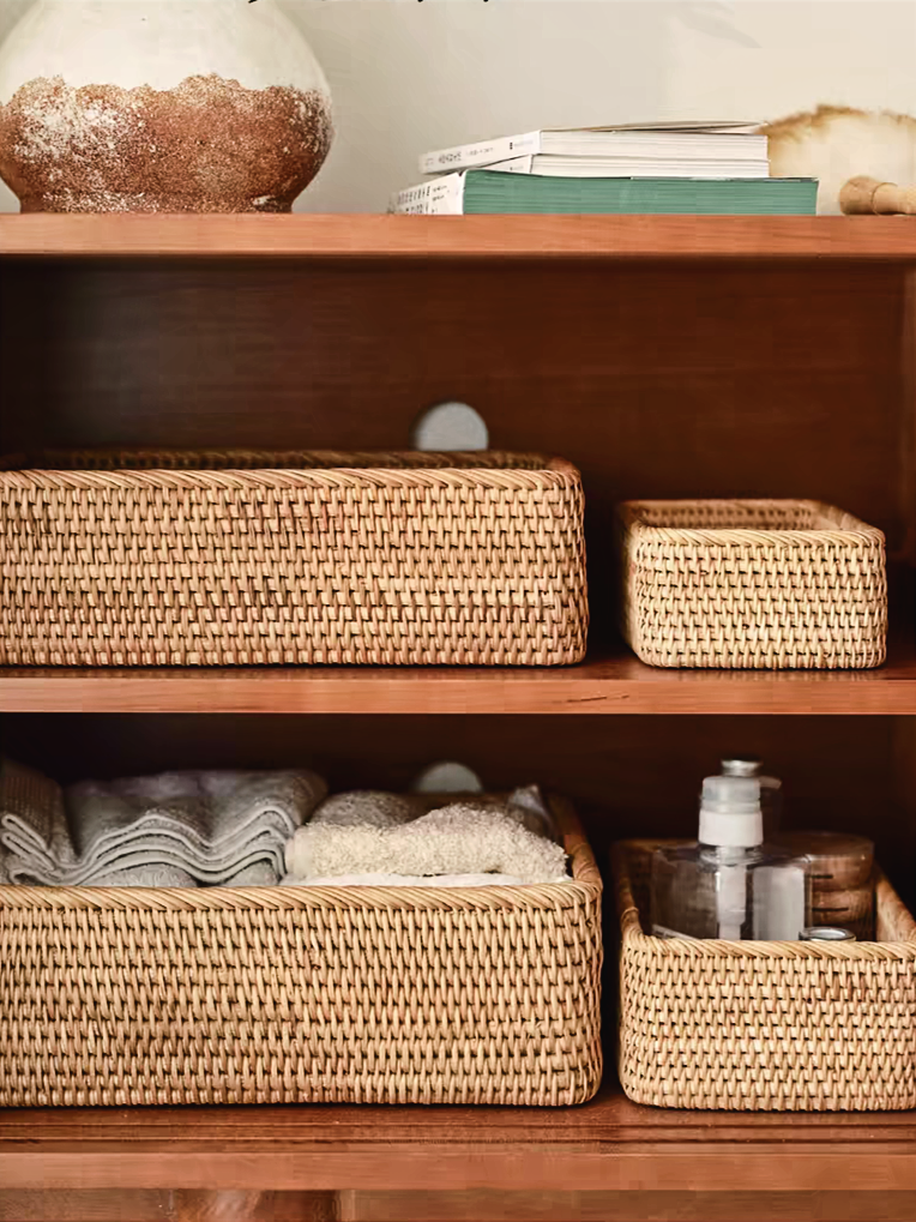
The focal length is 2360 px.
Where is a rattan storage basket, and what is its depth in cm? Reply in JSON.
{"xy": [753, 584], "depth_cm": 146.3}
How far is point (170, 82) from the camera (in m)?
1.43
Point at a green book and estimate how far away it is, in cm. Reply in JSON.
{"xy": [604, 196], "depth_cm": 142.1}
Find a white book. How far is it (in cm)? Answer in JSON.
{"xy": [608, 144], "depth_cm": 141.9}
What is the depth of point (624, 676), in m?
1.45
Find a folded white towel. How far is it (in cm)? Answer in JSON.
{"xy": [428, 848], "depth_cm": 152.3}
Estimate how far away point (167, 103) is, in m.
1.43
